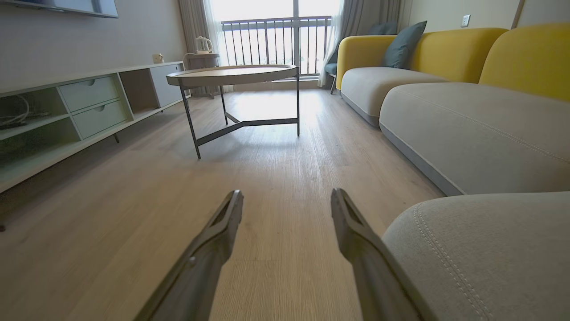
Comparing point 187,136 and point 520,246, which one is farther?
point 187,136

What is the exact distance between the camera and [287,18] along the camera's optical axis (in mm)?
3016

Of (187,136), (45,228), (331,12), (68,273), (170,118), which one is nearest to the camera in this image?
(68,273)

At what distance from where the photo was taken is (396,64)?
195.2 cm

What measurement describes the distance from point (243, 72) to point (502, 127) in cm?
109.9

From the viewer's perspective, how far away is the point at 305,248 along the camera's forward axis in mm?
682

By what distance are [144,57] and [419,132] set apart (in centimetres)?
244.5

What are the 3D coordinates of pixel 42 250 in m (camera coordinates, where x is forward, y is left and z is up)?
(0.734, 0.858, -0.324)

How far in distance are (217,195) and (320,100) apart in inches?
71.26

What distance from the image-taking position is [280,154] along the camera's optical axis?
128.3cm

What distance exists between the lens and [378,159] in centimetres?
115.3

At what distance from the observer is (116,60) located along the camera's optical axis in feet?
5.883

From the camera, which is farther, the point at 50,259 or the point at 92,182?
the point at 92,182

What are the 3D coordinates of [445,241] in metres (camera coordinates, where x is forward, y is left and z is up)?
(0.265, -0.198, -0.101)

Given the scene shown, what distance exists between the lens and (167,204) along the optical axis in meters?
0.932

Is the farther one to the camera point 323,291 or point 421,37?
point 421,37

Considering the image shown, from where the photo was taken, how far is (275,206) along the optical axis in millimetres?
873

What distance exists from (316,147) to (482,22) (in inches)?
61.71

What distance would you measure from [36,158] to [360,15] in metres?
3.380

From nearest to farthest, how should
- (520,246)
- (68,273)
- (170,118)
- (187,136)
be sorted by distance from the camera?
(520,246), (68,273), (187,136), (170,118)

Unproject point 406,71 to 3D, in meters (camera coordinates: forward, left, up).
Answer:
(1.678, -0.942, 0.682)

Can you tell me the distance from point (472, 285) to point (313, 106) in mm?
2135

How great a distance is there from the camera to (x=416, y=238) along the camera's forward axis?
0.981 ft
